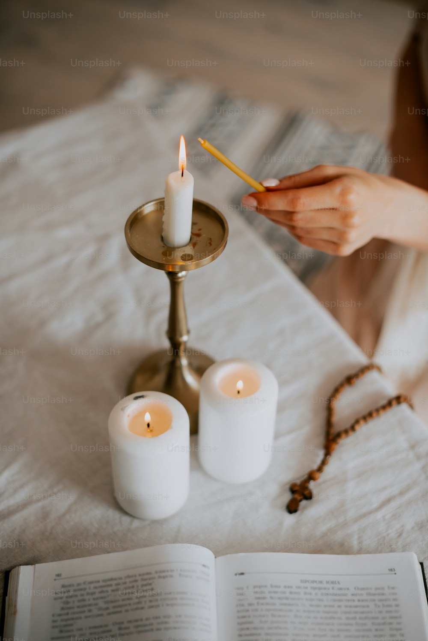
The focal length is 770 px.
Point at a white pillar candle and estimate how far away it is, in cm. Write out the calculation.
Pixel: (149, 454)
Endpoints: (147, 392), (153, 518)
Size in the image = sqrt((153 - 147)^2 + (518 - 392)^2) = 126 px
Real size: about 10.0 cm
Distance = focal length * real size / size in the image = 770 * 10.0 / 126 = 61.1 cm
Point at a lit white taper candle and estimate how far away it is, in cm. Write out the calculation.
Pixel: (178, 204)
Endpoints: (175, 246), (182, 136)
Size in the image = sqrt((182 - 175)^2 + (246 - 136)^2) = 110 px
Real size: about 8.2 cm
Distance = focal length * real size / size in the image = 770 * 8.2 / 110 = 57.4 cm
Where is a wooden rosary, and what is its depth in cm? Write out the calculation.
Pixel: (335, 440)
Endpoints: (287, 511), (381, 370)
Size in the image = sqrt((381 - 287)^2 + (511 - 370)^2) = 169 px
Real size: about 15.4 cm
Distance = focal length * real size / size in the image = 770 * 15.4 / 169 = 70.2 cm
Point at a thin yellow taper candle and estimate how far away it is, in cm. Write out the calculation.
Pixel: (231, 165)
Endpoints: (198, 138), (265, 191)
Size in the image = sqrt((265 - 198)^2 + (191 - 138)^2) = 85 px
Real size: about 6.7 cm
Distance = focal length * real size / size in the image = 770 * 6.7 / 85 = 60.7 cm
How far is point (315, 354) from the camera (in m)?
0.77
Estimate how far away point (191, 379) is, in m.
0.70
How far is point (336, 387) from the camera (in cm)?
73.8
